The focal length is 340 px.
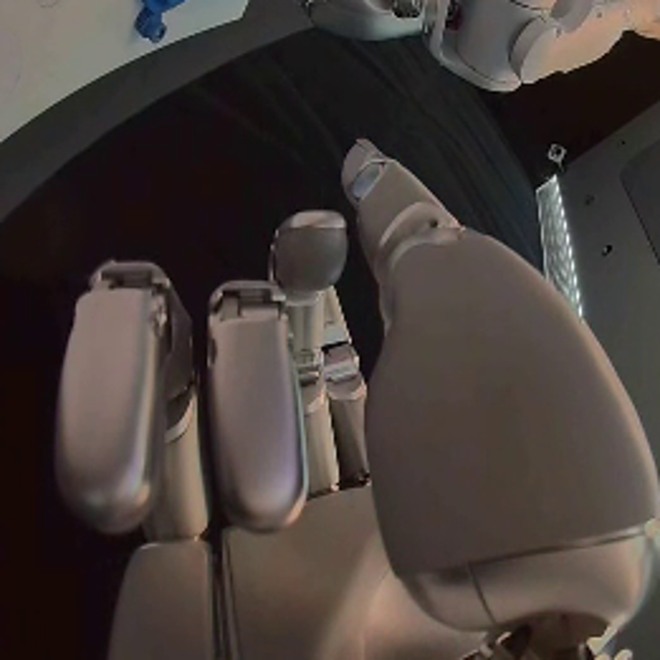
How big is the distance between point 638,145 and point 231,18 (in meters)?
2.895

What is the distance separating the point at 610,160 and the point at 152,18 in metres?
2.992

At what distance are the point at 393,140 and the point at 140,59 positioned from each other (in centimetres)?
122.8

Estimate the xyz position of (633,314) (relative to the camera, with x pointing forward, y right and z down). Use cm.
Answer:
(134.1, 159.1, -2.6)

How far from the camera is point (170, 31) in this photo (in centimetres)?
26.7

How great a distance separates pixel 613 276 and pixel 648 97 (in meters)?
1.594

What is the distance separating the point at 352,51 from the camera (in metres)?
1.289

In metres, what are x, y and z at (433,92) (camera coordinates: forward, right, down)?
(1.790, 0.598, -1.153)

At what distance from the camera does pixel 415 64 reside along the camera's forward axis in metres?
1.730

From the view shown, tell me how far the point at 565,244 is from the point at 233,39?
2437 millimetres

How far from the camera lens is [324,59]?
1.137 m

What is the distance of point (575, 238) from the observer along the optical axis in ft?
6.358

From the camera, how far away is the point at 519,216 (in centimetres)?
217.2

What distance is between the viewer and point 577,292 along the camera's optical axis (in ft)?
5.702

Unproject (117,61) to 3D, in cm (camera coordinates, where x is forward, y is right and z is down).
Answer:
(23.6, -19.6, -17.8)

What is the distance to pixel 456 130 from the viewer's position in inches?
73.32

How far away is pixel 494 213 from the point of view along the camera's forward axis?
1.889 metres
